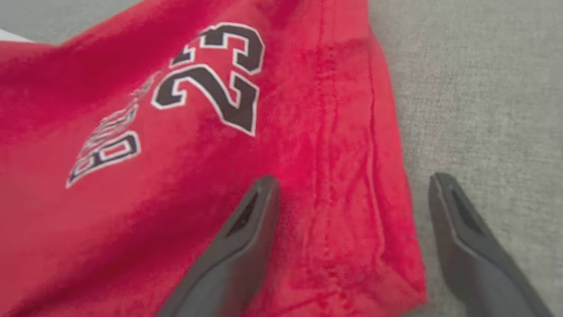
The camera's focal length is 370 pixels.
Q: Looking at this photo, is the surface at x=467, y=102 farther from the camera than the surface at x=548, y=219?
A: Yes.
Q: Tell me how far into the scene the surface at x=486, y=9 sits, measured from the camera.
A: About 0.15 m.
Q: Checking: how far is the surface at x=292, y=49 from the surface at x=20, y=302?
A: About 0.10 m.
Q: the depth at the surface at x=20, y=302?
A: About 0.09 m.
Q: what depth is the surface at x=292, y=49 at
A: About 0.13 m.
